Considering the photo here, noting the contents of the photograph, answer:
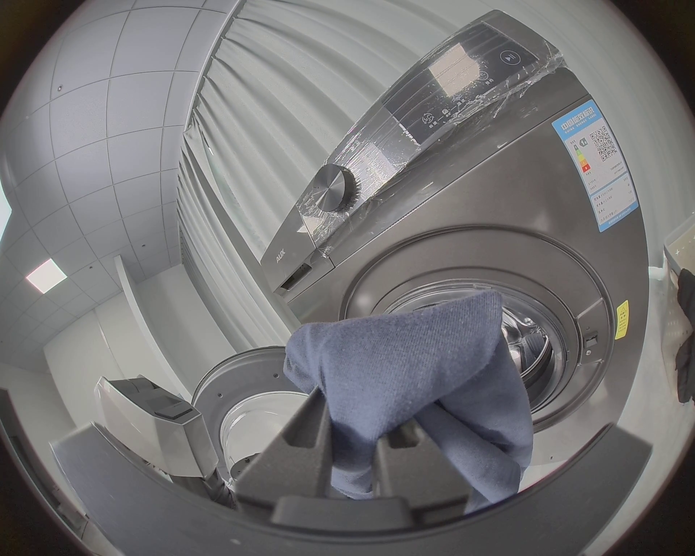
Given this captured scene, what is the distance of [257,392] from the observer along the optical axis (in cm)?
31.0

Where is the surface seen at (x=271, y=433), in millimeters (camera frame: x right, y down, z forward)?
(-151, 306, 286)

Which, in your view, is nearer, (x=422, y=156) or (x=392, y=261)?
(x=422, y=156)

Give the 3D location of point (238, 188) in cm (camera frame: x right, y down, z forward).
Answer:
(-84.9, -69.1, 124.3)

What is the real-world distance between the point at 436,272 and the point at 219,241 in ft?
6.420

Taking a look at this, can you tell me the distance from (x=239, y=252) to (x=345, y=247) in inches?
60.38

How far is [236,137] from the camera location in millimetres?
1042

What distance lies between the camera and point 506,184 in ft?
0.423

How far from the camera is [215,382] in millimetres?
291

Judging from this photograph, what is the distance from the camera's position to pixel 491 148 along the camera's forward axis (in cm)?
12.2

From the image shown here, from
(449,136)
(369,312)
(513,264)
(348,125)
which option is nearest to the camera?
(449,136)

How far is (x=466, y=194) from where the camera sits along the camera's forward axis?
0.505 feet

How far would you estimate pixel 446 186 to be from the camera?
0.160 meters

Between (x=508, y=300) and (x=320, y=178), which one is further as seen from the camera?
(x=320, y=178)

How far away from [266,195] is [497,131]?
4.064 feet

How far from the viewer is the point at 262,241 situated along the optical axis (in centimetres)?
128.6

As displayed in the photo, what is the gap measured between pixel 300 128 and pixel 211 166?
1152mm

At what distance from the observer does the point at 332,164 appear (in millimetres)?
208

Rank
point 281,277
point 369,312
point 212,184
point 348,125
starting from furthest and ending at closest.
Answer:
point 212,184, point 348,125, point 281,277, point 369,312

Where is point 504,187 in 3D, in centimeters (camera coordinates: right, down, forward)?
(14.3, -8.3, 13.1)

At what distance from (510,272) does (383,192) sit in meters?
0.167

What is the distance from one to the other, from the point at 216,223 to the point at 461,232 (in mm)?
1919

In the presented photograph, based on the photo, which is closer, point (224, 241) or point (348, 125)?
point (348, 125)
